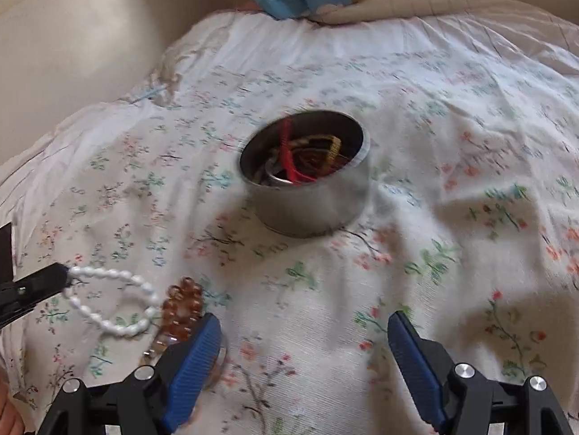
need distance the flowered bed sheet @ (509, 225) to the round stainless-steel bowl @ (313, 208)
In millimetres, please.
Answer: Just about 122mm.
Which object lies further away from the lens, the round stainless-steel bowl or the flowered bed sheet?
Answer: Probably the round stainless-steel bowl.
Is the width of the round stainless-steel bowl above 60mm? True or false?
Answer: true
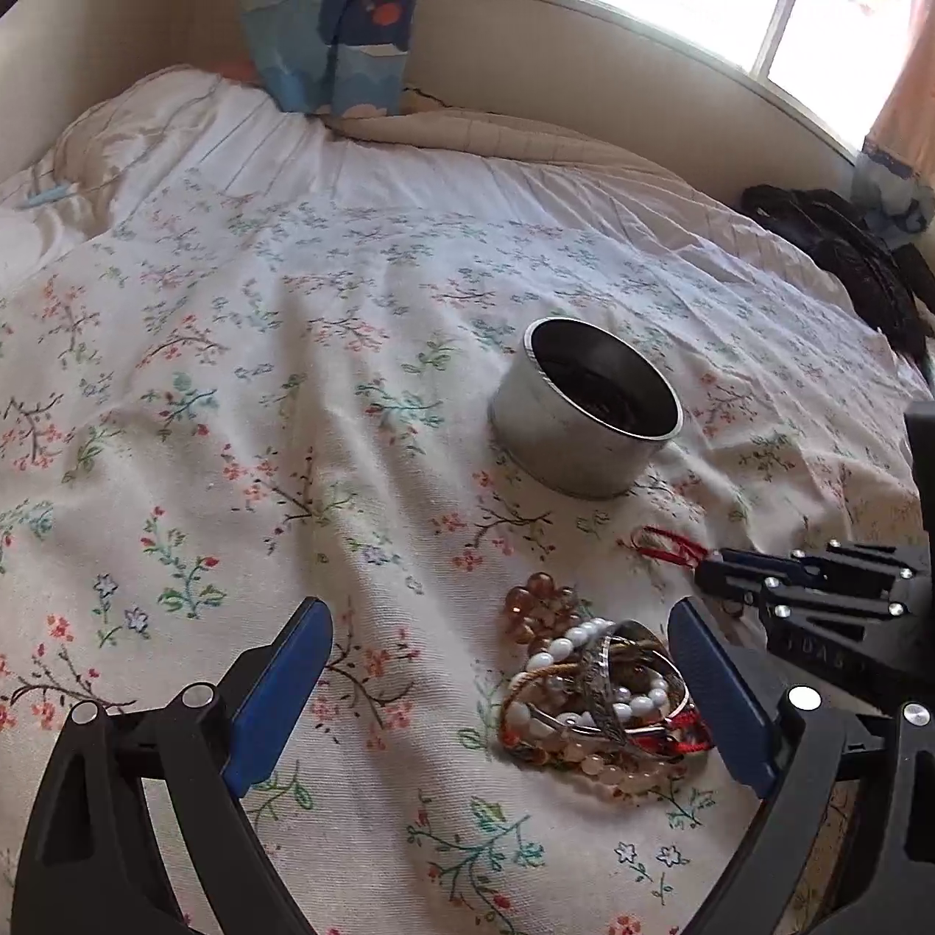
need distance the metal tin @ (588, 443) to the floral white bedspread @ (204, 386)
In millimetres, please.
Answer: Just about 198mm.
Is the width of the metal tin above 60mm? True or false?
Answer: true
